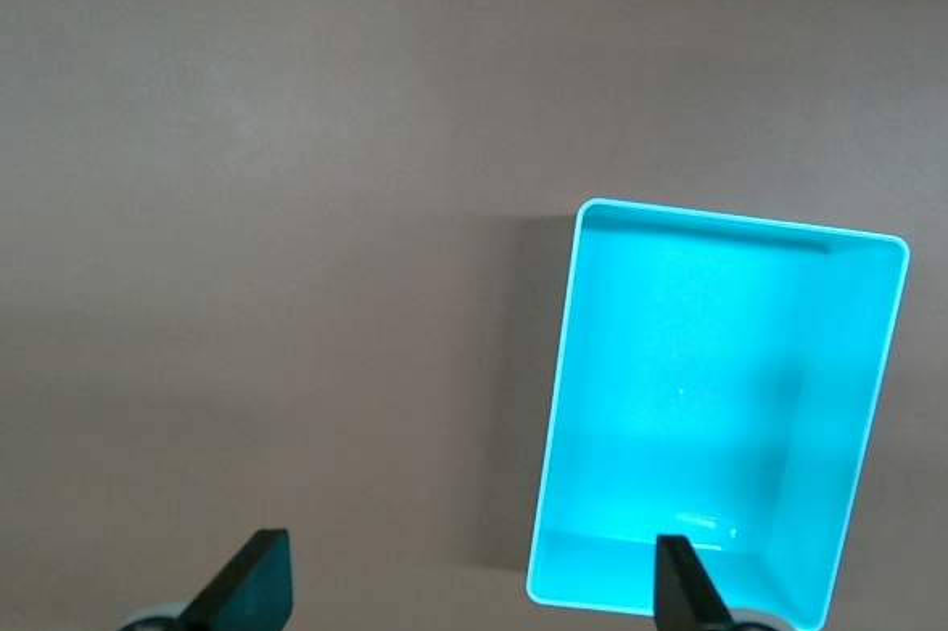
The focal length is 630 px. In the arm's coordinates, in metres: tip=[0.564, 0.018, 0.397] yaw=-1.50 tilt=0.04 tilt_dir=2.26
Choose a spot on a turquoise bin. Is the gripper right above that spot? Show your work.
Turquoise bin: pixel (725, 346)
Where the gripper would land: (518, 324)
Error right in the picture ≈ 0.187 m
Error up in the picture ≈ -0.021 m
Picture right, in the arm's axes = (cos(yaw), sin(yaw)) = (cos(-1.50), sin(-1.50)) = (0.071, -0.997)
Picture up, in the arm's axes = (-sin(yaw), cos(yaw)) = (0.997, 0.071)
Move = error right × picture right + error up × picture up = 0.187 × (0.071, -0.997) + (-0.021) × (0.997, 0.071) = (-0.008, -0.188) m
Target = tip + move = (0.564, 0.018) + (-0.008, -0.188) = (0.556, -0.170) m
Distance to move = √((-0.008)² + (-0.188)²) = 0.188 m
Lined up (within 0.02 m)? 0.188 ≥ 0.02, so no
